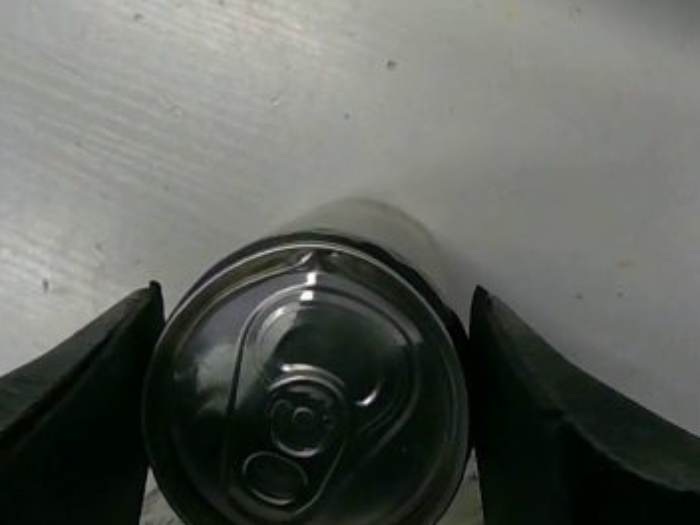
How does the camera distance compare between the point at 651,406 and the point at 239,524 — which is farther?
the point at 651,406

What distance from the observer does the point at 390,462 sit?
0.407ft

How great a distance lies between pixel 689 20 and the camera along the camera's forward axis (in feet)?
0.837

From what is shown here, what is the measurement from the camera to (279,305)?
0.407 feet

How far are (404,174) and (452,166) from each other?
0.016m

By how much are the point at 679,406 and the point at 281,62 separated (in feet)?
0.592

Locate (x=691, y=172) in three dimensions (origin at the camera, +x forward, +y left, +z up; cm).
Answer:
(26.2, -11.5, 3.1)

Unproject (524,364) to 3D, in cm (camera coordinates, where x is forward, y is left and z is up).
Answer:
(10.5, -2.3, -1.4)

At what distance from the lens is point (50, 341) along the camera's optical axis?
0.277 m

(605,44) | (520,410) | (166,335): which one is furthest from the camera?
(605,44)

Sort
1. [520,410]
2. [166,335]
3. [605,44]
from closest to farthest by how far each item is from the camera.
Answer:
[520,410] → [166,335] → [605,44]

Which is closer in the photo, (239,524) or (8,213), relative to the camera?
(239,524)

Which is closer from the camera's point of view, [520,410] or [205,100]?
[520,410]

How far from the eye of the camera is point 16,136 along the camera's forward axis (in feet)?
0.878

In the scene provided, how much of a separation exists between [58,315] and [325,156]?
10.9cm

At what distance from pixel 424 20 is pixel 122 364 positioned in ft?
0.615

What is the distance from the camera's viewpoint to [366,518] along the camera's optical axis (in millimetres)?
125

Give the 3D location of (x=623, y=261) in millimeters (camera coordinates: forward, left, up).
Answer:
(267, -93, 1)

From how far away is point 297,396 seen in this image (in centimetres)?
12.2

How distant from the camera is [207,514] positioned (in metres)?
0.129

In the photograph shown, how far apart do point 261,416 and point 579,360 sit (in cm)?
17.6

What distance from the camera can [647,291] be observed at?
0.268 metres

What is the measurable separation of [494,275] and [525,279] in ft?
0.036
